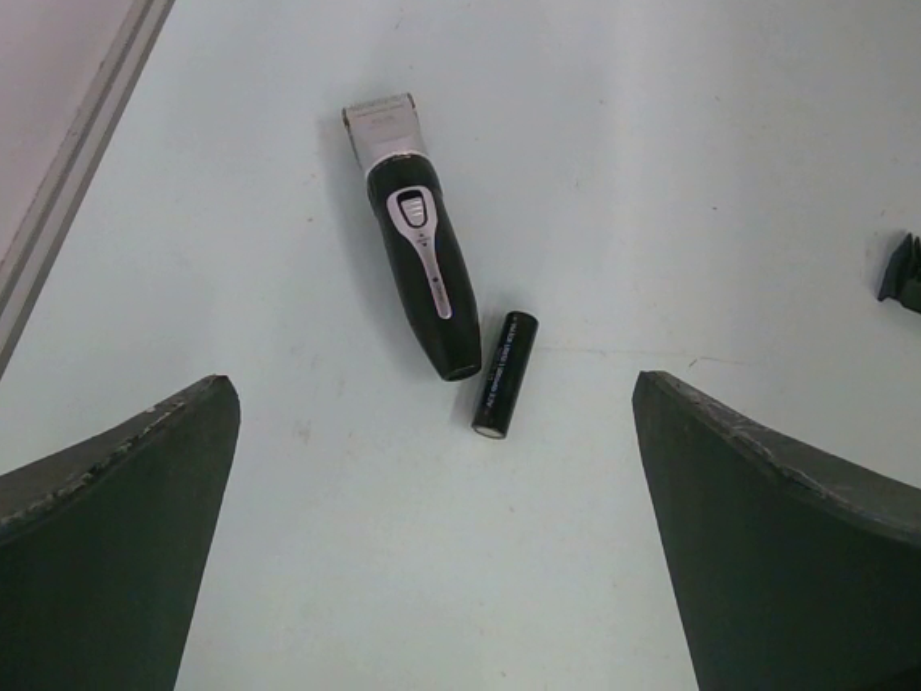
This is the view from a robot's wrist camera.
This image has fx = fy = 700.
Treating the picture as a map oriented with south at the top, which is further south: the silver-and-black hair clipper or the short black cylinder at (514, 343)?

the silver-and-black hair clipper

Moving your eyes upward from the bottom of the picture, which do you hit first: the silver-and-black hair clipper or the short black cylinder at (514, 343)?

the short black cylinder

